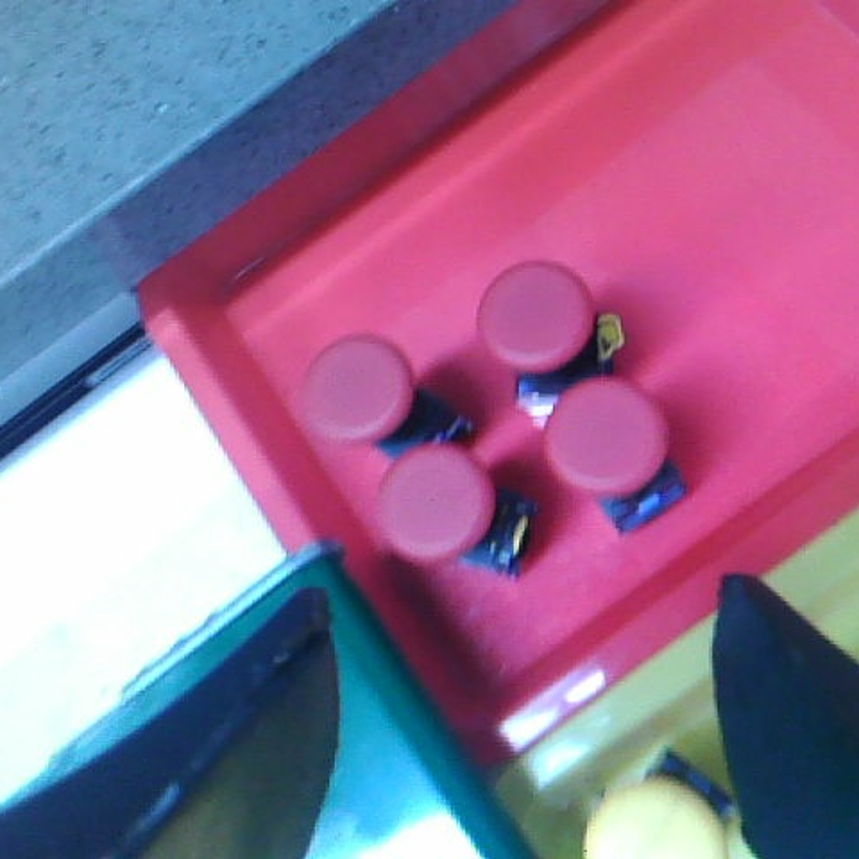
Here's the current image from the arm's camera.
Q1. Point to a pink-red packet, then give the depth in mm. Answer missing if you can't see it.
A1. missing

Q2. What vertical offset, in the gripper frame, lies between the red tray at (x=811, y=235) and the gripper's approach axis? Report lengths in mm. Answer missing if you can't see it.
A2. 14 mm up

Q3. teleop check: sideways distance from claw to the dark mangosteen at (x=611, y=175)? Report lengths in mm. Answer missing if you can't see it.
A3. missing

